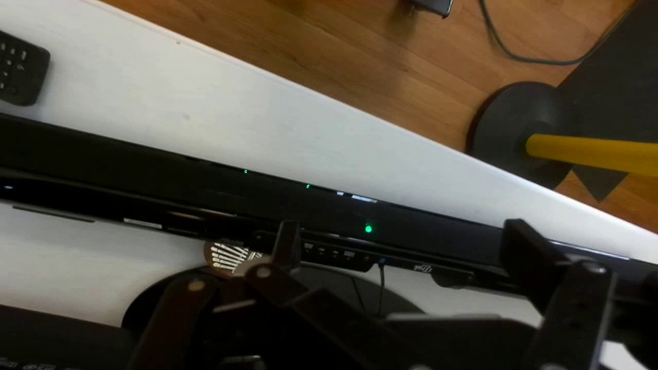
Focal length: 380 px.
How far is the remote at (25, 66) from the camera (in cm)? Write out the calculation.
Real span ≈ 5.5 cm
Edge pixels: (25, 41), (25, 105)
Apparent span = 105 - 41 = 64 px
Depth = focal length × real span / apparent span = 380 × 5.5 / 64 = 32.7 cm
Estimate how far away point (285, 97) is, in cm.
39.1
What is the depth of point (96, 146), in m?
0.328
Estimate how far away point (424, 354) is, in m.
0.073
